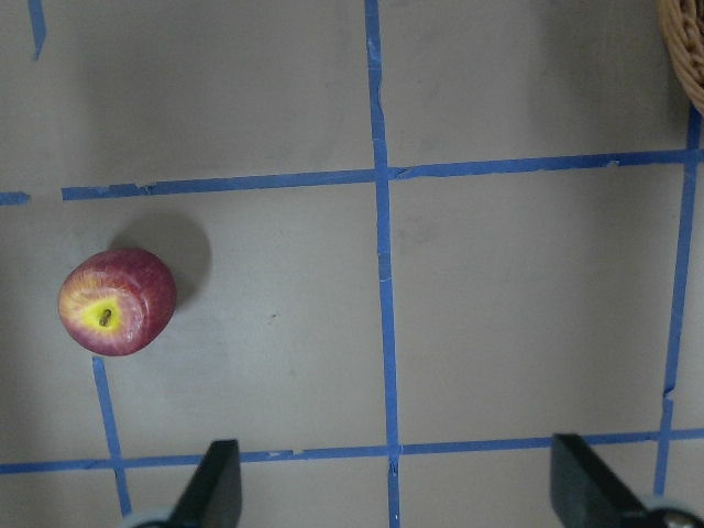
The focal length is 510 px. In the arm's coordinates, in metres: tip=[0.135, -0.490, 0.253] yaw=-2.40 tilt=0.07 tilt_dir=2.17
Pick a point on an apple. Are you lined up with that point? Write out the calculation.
Apple: at (118, 297)
Where the gripper would land: (372, 279)
Error right in the image ~ -0.176 m
Error up in the image ~ 0.004 m
Image right, in the arm's axes = (cos(yaw), sin(yaw)) = (cos(-2.40), sin(-2.40)) = (-0.737, -0.675)
Image up, in the arm's axes = (-sin(yaw), cos(yaw)) = (0.675, -0.737)
Move = error right * image right + error up * image up = -0.176 * (-0.737, -0.675) + 0.004 * (0.675, -0.737) = (0.132, 0.116) m
New position = tip + move = (0.135, -0.490) + (0.132, 0.116) = (0.267, -0.374) m
Length of the move = sqrt(0.132**2 + 0.116**2) = 0.176 m
Lined up (within 0.02 m)? 0.176 >= 0.02, so no
